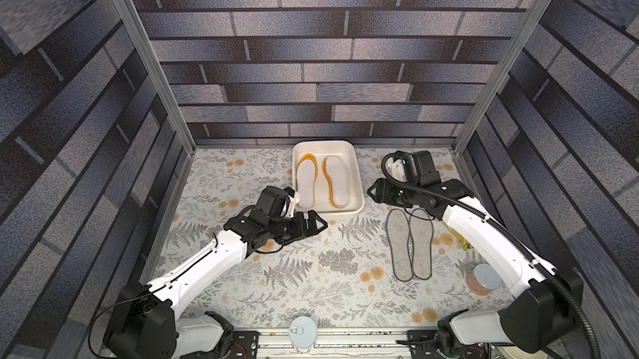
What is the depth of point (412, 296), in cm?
84.4
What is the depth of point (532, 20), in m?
0.83
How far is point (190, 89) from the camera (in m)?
1.05
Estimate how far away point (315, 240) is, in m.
0.95
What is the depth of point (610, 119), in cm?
62.8
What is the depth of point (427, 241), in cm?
95.0
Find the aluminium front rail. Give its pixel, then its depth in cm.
(362, 344), 77.3 cm
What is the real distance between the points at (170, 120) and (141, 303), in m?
0.83
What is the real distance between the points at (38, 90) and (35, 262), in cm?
34.7
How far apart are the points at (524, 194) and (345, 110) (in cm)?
67.3
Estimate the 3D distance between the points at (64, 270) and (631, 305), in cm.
123.9
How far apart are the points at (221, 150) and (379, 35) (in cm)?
76.5
